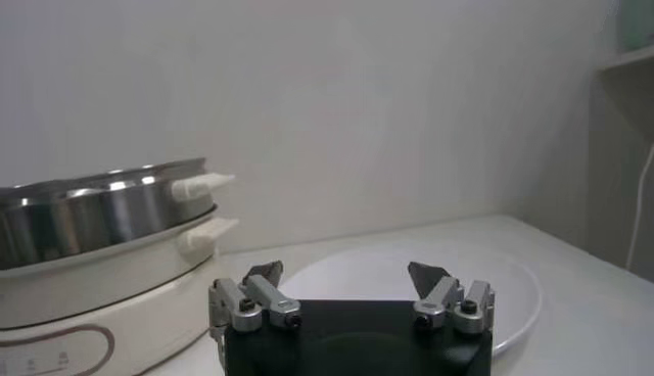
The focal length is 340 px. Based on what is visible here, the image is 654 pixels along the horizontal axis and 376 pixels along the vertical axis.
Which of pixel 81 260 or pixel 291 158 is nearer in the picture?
pixel 81 260

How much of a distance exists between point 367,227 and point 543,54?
1.729ft

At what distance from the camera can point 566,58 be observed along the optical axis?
2.329ft

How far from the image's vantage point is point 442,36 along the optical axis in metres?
0.702

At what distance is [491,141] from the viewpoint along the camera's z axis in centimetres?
74.2

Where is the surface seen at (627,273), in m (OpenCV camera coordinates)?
(0.390, 0.103, 0.436)

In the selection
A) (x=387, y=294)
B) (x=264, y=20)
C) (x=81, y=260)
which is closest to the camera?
(x=81, y=260)

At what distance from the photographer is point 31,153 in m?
0.751

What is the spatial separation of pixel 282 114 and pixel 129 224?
1.484 feet

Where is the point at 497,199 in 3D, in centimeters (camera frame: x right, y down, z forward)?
(38.2, 1.2, 76.5)

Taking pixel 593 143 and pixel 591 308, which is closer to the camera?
pixel 591 308

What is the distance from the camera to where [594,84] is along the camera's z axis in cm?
72.0

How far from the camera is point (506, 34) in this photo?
0.700 metres

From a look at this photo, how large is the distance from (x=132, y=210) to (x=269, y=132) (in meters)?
0.428

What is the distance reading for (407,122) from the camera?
735 millimetres

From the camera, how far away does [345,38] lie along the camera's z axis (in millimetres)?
705

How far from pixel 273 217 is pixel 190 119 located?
0.932 feet

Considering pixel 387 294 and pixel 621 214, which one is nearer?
pixel 387 294

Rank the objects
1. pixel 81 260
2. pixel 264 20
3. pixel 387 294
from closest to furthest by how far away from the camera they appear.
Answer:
pixel 81 260 → pixel 387 294 → pixel 264 20

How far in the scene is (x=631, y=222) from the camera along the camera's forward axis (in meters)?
0.776

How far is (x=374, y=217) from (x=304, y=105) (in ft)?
0.965

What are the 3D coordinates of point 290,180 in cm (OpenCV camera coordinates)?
(-8.8, -3.2, 76.0)

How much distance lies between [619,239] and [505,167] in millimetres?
335
